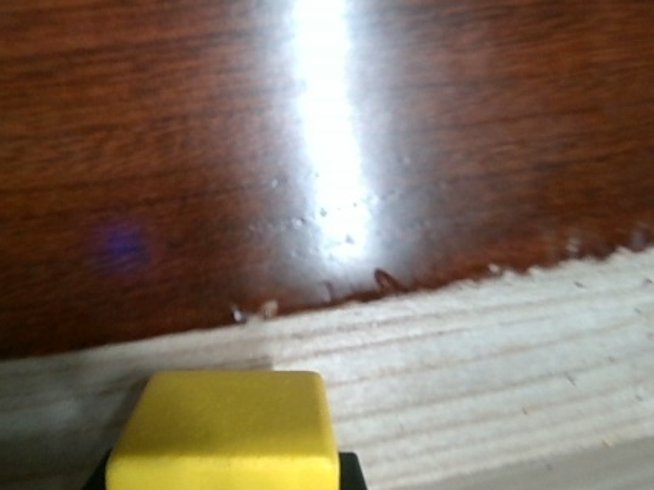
Can you tell me whether the block at (225, 487) or the point at (29, 330) is closer to the camera?
Pretty sure it's the point at (29, 330).

What distance is the point at (488, 2) from the camera at? A rough figure will do.
11 cm or so.

